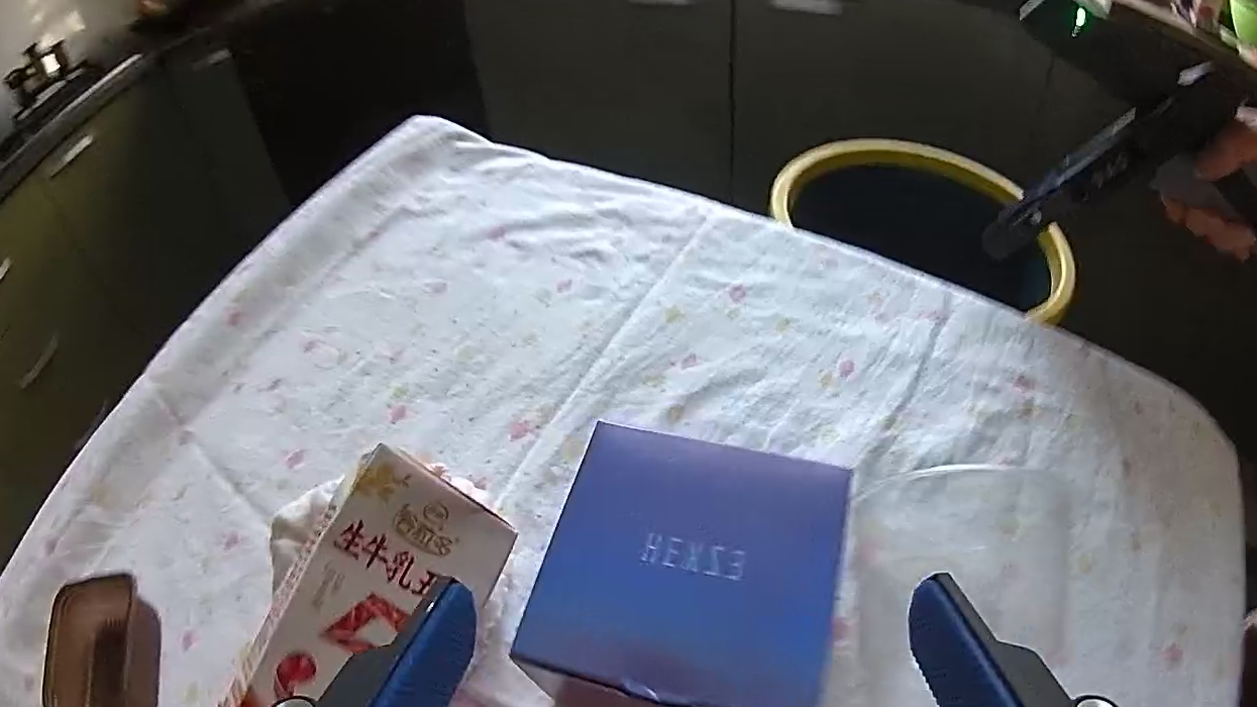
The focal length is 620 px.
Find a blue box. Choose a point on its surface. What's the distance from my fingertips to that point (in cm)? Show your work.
Where the fingertips would meet: pixel (680, 587), depth ≈ 13.1 cm
Blue box: pixel (691, 564), depth ≈ 16.3 cm
Ahead = object depth − fingertip depth = 16.3 − 13.1 = 3.2 cm
Right of the fingertips ≈ 0.3 cm
Down from the fingertips ≈ 0.2 cm
Total distance = √(ahead² + right² + down²) = √(3.2² + 0.3² + 0.2²) = 3.2 cm
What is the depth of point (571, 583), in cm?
16.0
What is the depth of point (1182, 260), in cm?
69.5
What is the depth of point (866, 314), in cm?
29.5
